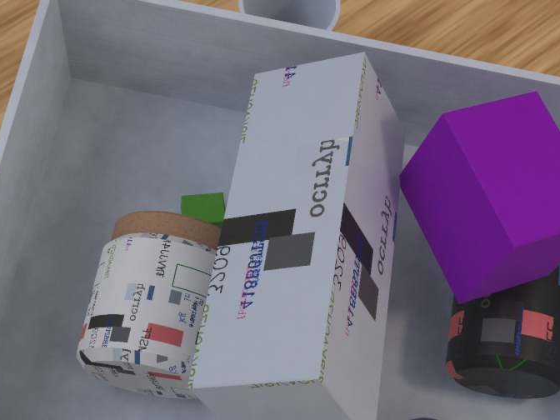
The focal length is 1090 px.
Estimate the camera's range to pixel (500, 147). Use cm. Round it. Format: JSON
Answer:
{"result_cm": 60}
which one closer to camera, the box seen at (499, 196) or pixel (182, 97)? Format: JSON
Answer:
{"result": "box seen at (499, 196)"}
Would you say the jar seen at (149, 302) or pixel (182, 121) is farther from the camera? Format: JSON
Answer:
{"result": "pixel (182, 121)"}
Depth estimate for pixel (543, 167), please. Use cm. Round it. Format: JSON
Answer:
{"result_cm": 61}
So how far away from us is pixel (277, 222) in this picture, in cm? Round it. Format: JSON
Answer:
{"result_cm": 58}
What's the z-distance of pixel (116, 332) from the camera, in cm? Round it. Format: JSON
Answer:
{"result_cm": 62}
If I'm looking through this camera, how far away is pixel (81, 298), in cm? Round it. Format: JSON
Answer:
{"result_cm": 71}
